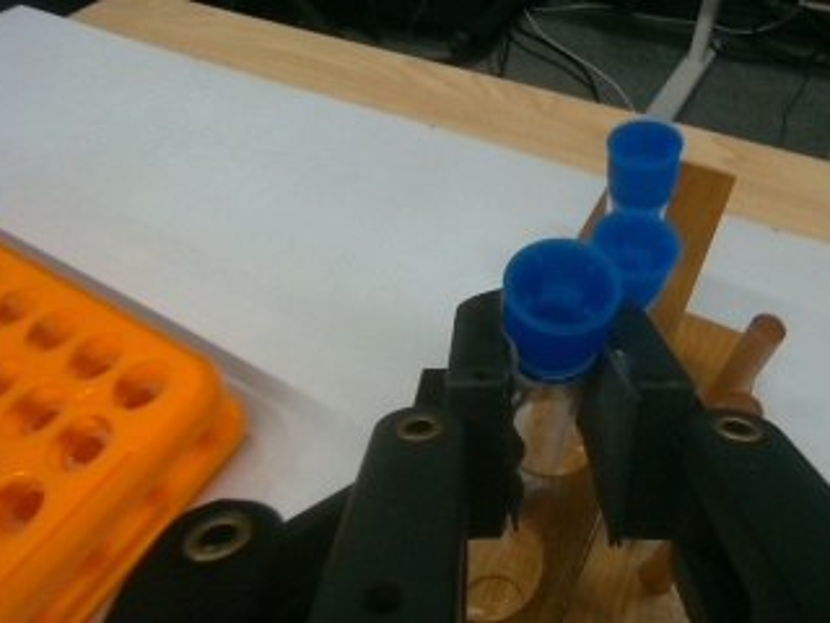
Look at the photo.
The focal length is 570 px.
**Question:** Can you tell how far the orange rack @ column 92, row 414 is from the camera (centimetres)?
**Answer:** Close to 17.1 centimetres.

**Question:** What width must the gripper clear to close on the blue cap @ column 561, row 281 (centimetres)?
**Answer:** Maybe 1.6 centimetres.

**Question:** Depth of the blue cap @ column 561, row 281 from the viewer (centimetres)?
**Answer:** Maybe 8.6 centimetres.

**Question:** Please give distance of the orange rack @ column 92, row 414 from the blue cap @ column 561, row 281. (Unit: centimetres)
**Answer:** It comes to 16.1 centimetres.

